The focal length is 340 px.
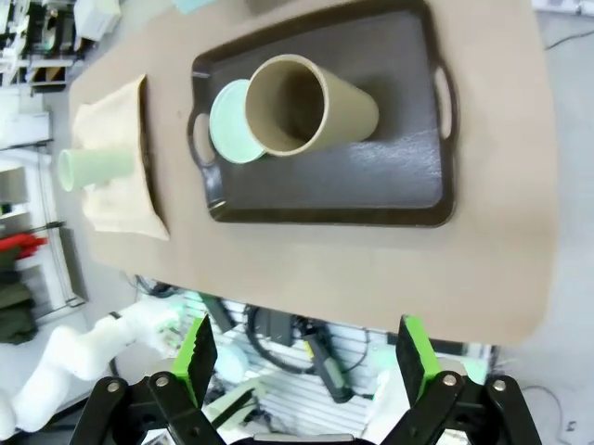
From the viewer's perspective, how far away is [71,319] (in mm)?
3482

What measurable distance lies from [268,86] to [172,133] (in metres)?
0.37

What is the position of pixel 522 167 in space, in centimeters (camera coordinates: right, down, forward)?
(24.6, -7.0, 31.4)

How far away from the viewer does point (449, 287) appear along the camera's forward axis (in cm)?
39.5

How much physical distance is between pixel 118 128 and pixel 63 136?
10.189ft

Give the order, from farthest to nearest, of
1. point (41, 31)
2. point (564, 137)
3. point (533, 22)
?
point (41, 31)
point (564, 137)
point (533, 22)

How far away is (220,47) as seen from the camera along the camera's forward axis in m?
0.46

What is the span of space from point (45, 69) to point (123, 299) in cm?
242.3

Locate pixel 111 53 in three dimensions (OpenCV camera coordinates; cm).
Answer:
(-47.0, -43.9, 66.1)

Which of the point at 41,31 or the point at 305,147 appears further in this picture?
the point at 41,31

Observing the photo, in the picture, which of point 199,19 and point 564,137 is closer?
point 199,19

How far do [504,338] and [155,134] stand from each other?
69.9 centimetres

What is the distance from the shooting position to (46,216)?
3285 millimetres

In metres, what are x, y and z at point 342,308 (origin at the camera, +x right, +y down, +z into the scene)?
(0.061, 0.116, 0.489)

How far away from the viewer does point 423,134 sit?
14.43 inches

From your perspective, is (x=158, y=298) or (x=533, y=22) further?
(x=158, y=298)

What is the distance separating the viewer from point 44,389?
64.0cm

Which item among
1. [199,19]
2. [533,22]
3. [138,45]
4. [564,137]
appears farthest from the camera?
[564,137]

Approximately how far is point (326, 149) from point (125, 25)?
2401 mm

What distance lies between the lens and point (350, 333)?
0.67 meters

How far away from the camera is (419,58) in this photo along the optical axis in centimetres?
34.3

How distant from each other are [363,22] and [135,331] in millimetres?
937

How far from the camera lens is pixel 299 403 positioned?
80.4 centimetres
